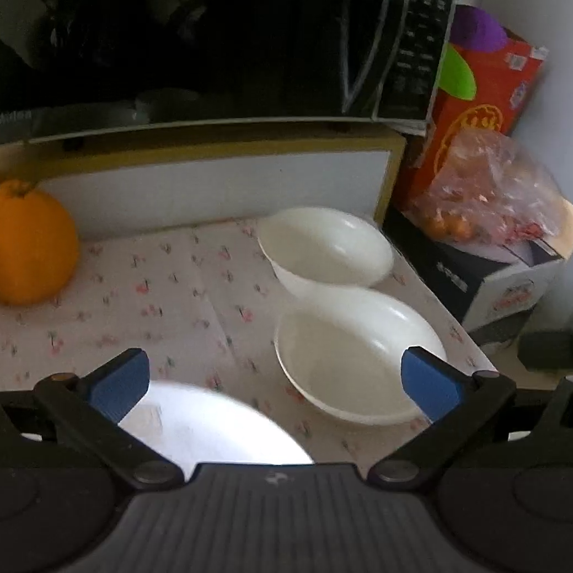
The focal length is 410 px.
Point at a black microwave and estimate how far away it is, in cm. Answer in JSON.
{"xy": [107, 6], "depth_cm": 23.5}
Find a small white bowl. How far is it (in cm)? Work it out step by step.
Pixel: (316, 248)
Endpoints: (268, 258), (384, 237)
Size in the image = √((384 − 268)² + (258 − 237)²) = 118 px
Real size ≈ 10.4 cm
Depth = focal length × real size ÷ size in the image = 410 × 10.4 ÷ 118 = 36.1 cm
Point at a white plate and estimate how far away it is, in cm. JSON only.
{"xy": [193, 425], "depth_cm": 20.0}
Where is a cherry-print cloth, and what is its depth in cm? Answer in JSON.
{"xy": [199, 298], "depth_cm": 32.8}
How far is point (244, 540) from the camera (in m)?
0.044
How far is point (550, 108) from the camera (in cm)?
58.7
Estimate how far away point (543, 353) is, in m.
0.140
